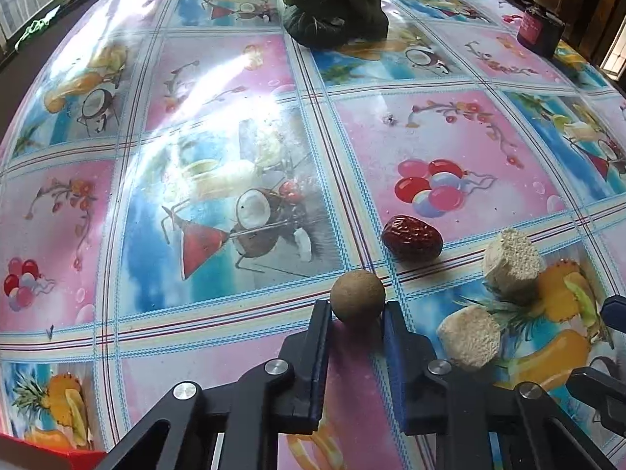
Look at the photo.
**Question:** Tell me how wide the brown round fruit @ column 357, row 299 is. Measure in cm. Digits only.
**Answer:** 2.1

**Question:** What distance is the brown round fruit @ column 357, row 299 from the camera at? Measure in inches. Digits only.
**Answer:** 4.5

